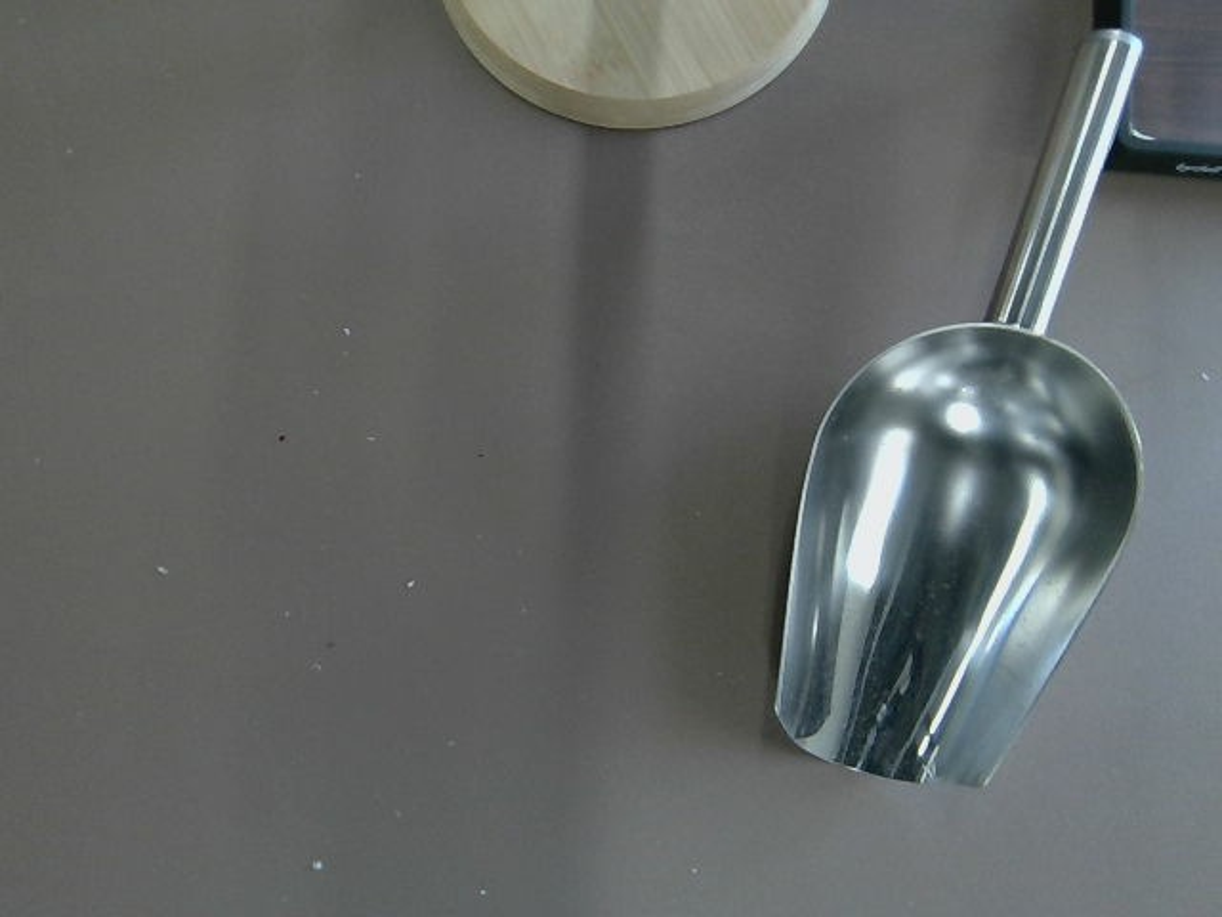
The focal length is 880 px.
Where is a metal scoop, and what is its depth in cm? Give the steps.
Position in the image: (974, 476)
Edge pixels: (888, 352), (1139, 477)
Size in pixels = sqrt((1139 - 888)^2 + (477 - 352)^2) = 280 px
Real size: about 8.4 cm
Distance = focal length * real size / size in pixels = 880 * 8.4 / 280 = 26.4 cm
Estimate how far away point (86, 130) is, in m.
0.321
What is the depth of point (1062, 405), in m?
0.267
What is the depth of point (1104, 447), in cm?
26.5
